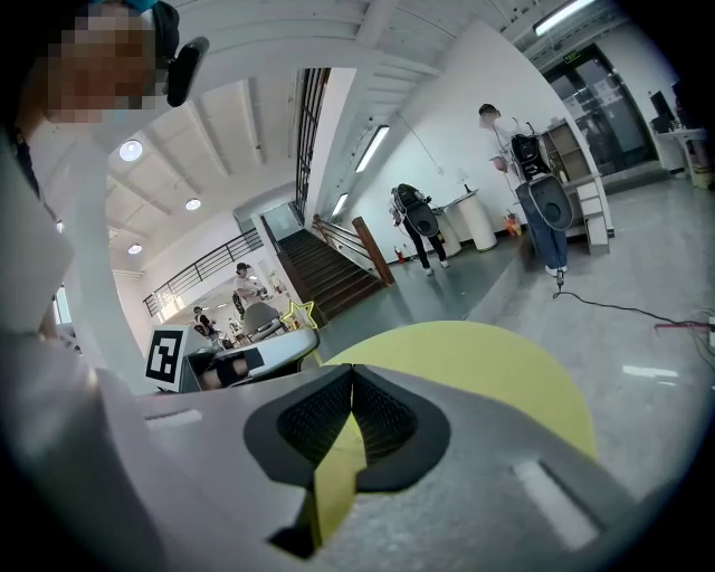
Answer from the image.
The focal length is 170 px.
The camera is separated from the star near (298,315) by 8.1 ft.
Of point (226,161) and point (413,136), the one sitting further away is point (226,161).
The direct distance between point (273,322) and the star near (298,315) works out to 1.6 ft.
Point (228,167) lies at roughly 15.8 ft from the camera.
Straight-line distance, point (226,161) to point (323,186): 16.5 ft.
